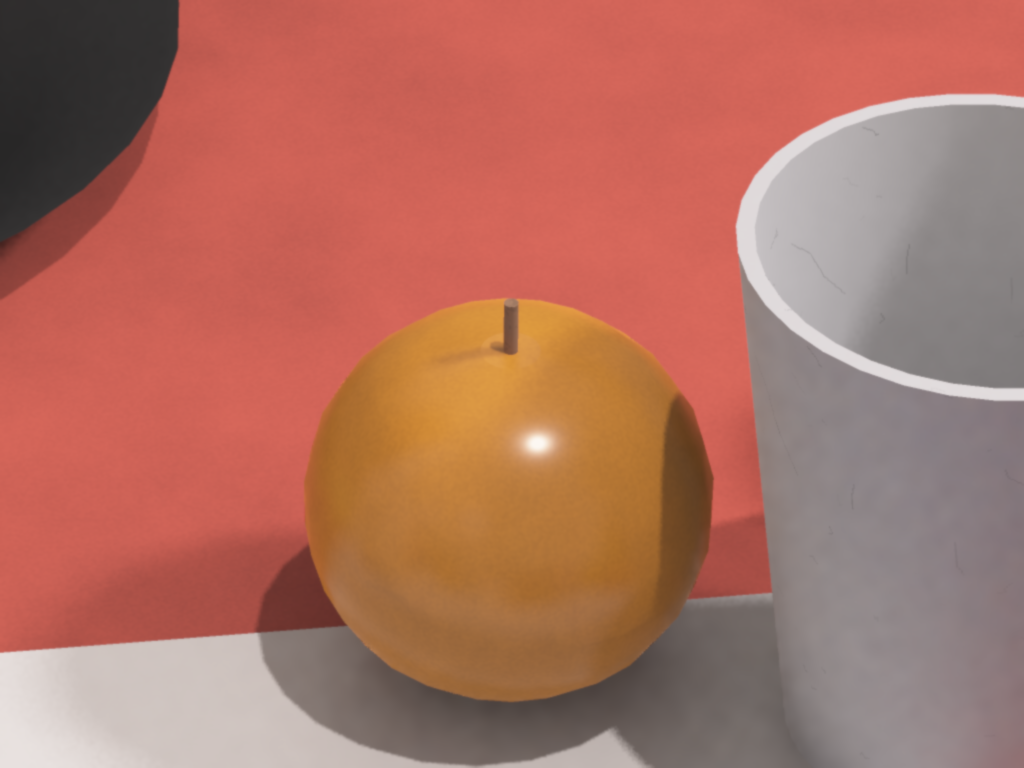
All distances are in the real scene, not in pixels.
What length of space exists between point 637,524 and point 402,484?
0.04m

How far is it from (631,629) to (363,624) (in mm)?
46

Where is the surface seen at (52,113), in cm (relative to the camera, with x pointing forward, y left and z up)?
(90.2, 9.4, 5.5)

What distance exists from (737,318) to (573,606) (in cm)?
14.2

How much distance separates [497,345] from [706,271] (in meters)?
0.14

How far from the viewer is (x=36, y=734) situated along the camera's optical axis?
77.0 cm

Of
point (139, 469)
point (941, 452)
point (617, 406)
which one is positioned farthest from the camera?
point (139, 469)

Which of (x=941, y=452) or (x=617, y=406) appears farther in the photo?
(x=617, y=406)

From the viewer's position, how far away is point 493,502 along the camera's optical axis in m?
0.73

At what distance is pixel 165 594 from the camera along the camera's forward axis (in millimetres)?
802

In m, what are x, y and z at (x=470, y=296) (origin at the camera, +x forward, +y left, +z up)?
(0.874, 0.008, 0.017)

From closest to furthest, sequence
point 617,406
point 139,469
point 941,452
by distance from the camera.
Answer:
point 941,452 → point 617,406 → point 139,469

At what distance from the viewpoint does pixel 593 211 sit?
2.943 feet

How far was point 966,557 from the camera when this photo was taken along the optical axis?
27.84 inches

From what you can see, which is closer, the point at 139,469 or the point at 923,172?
the point at 923,172

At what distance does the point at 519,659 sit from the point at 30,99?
21.9cm

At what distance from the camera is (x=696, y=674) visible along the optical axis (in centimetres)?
78.4

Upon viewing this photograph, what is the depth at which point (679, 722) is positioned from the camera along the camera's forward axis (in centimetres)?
77.4

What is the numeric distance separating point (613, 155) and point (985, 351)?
0.530ft

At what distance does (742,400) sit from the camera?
33.42 inches

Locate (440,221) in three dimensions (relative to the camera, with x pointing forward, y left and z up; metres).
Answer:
(0.894, 0.014, 0.033)

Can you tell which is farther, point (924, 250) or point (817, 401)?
point (924, 250)

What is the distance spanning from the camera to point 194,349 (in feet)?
2.82
